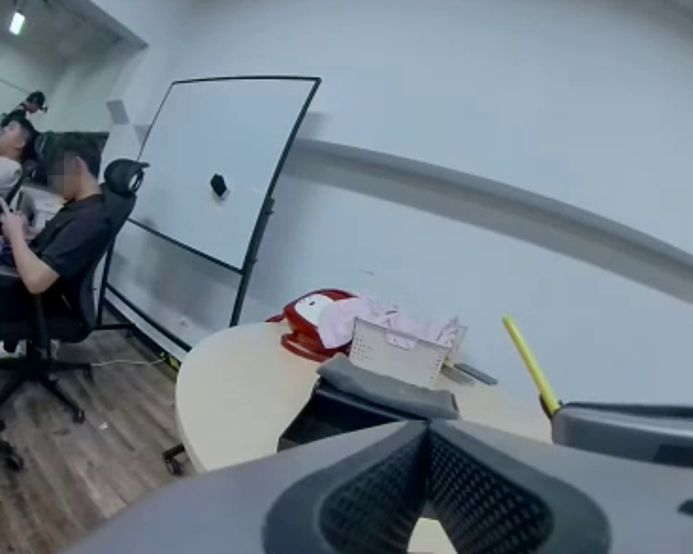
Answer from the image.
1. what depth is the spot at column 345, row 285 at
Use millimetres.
That's 1302 mm.
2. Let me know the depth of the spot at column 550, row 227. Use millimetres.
About 939 mm.
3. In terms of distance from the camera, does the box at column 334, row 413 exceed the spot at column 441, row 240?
no
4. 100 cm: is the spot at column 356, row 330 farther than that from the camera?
no
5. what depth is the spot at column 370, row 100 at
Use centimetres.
Looks like 117.6 cm.
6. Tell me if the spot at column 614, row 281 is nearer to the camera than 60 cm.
no
